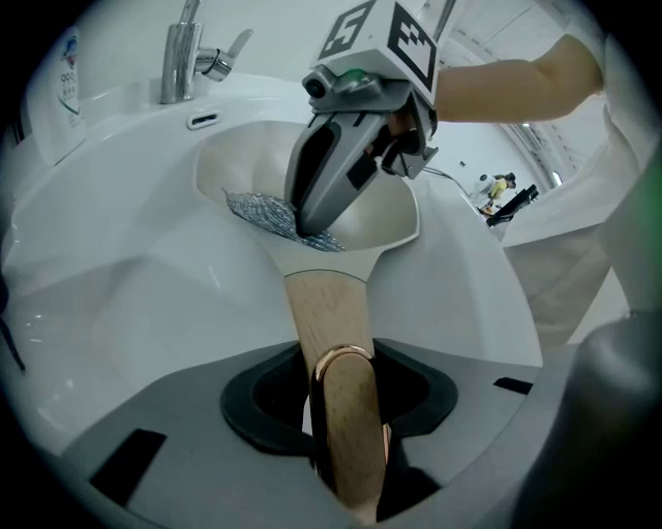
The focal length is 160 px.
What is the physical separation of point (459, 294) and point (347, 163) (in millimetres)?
149

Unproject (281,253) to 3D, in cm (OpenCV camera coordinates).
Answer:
(-3.4, -0.6, 9.7)

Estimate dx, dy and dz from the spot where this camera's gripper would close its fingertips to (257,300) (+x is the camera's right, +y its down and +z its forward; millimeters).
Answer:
(-89, -15, 42)

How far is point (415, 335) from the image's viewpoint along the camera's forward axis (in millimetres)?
112

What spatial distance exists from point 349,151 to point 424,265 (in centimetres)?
12.7

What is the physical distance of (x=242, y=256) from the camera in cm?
16.6

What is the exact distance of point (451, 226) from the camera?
172 mm

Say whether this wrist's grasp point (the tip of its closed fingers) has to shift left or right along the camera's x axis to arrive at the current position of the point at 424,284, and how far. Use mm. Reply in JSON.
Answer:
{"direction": "right", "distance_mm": 79}

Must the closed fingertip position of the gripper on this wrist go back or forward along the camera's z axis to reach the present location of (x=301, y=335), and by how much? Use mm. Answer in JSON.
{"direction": "back", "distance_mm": 24}

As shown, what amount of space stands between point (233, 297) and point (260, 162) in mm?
227

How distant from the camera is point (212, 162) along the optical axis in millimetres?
151

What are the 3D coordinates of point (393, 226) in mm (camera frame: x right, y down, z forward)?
(83, -52, 208)

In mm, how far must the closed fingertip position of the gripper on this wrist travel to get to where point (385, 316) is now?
40

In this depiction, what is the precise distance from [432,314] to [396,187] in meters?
0.217

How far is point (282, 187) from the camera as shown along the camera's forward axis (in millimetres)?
246

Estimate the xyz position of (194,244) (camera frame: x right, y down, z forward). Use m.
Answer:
(-0.174, -0.024, 0.157)

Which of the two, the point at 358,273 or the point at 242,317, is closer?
the point at 358,273

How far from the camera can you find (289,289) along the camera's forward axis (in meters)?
0.088

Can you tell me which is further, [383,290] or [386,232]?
[386,232]

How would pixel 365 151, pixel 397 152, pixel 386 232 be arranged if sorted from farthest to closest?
pixel 386 232
pixel 397 152
pixel 365 151

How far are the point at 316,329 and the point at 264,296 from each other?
100 mm

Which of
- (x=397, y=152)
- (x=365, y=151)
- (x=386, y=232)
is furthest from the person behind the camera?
(x=386, y=232)

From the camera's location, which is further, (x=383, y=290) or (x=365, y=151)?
(x=383, y=290)

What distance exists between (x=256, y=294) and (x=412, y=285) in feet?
0.519

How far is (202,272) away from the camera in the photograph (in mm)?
148

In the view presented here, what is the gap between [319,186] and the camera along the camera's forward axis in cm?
10.1

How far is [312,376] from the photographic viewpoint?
0.064 m
